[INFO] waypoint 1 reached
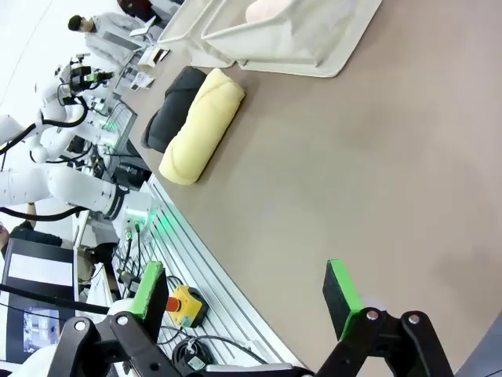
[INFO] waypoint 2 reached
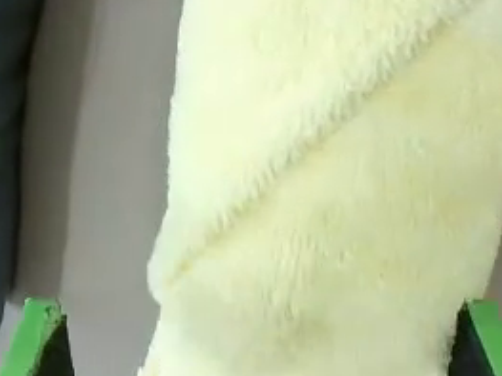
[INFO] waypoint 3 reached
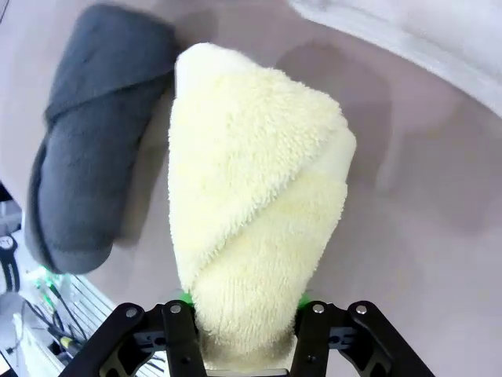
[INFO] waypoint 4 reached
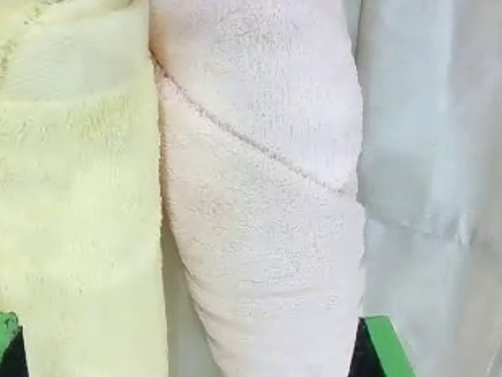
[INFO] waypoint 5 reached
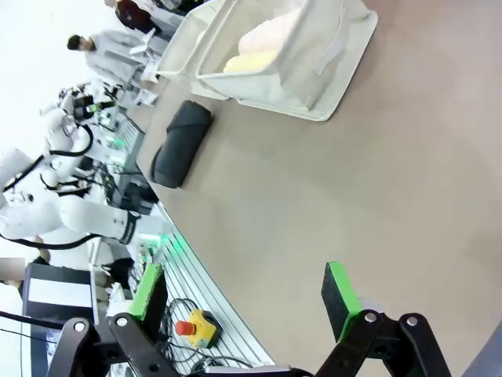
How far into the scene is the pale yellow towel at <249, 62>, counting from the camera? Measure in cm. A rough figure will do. Roughly 45 centimetres.
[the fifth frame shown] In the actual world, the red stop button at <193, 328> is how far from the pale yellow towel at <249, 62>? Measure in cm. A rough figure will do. 60 centimetres
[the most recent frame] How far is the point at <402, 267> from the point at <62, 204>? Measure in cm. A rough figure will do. About 95 centimetres, straight-line.
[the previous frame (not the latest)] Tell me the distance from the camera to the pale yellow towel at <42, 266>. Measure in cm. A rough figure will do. Roughly 16 centimetres.
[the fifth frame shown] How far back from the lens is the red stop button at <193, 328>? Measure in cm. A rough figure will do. 64 centimetres.
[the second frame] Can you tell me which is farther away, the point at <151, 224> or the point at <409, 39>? The point at <151, 224>, by depth.
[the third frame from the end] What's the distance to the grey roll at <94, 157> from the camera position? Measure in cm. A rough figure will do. Close to 17 centimetres.
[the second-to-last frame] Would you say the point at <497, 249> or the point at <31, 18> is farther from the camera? The point at <497, 249> lies farther out.
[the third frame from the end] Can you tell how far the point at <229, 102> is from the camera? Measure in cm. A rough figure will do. Estimated at 10 centimetres.
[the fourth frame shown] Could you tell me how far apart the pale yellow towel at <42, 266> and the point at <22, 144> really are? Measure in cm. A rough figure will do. Roughly 4 centimetres in a straight line.
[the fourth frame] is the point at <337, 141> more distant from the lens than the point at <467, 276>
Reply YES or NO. NO
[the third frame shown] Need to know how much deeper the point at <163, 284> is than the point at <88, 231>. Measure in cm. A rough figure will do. Looks like 6 centimetres.
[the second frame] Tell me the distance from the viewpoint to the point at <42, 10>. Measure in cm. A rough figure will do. Depth: 24 centimetres.
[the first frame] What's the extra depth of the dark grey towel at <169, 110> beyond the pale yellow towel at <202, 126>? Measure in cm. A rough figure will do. Approximately 11 centimetres.
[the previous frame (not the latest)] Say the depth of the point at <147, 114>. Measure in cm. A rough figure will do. That's 17 centimetres.
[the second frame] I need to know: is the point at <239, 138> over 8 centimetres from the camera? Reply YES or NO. YES
